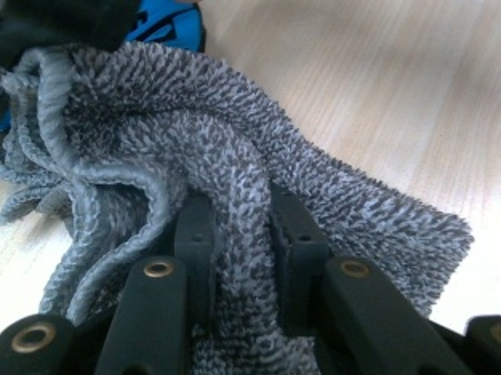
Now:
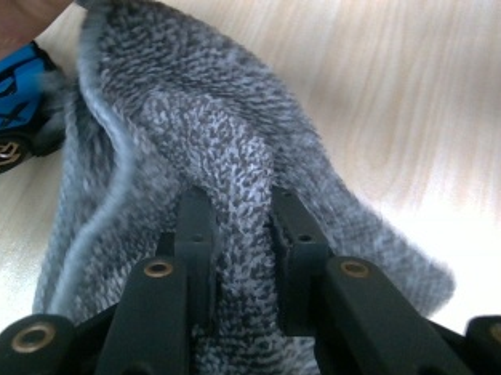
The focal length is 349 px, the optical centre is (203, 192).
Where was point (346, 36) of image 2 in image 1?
[496, 19]
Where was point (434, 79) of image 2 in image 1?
out of view
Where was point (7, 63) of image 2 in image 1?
[169, 9]
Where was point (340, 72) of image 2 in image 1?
[486, 57]
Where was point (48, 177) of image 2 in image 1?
hidden
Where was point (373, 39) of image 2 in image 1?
out of view
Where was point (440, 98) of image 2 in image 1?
out of view
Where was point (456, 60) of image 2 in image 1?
out of view
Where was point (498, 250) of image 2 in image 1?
out of view
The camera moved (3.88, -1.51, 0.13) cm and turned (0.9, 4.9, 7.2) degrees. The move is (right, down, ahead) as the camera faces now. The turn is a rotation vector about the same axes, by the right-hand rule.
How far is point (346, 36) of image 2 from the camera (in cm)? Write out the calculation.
Match in image 1: (496, 19)
Lens distortion: small
Corrected for the turn = (496, 19) rotated by (-0.9, -4.9, -7.2) degrees = (425, 5)
Disparity in x = 425 − 346 = 79 px
Pixels from centre = 425 − 203 = 222 px
Depth = (focal length × move right − pixels from centre × move ahead) / disparity = (349 × 3.88 − 222 × 0.13) / 79 = (1354.12 − 28.86) / 79 = 1325.26 / 79 = 16.8 cm
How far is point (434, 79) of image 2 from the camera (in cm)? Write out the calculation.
Match in image 1: out of view, so can't triangulate
Estimated depth ≈ 16.3 cm
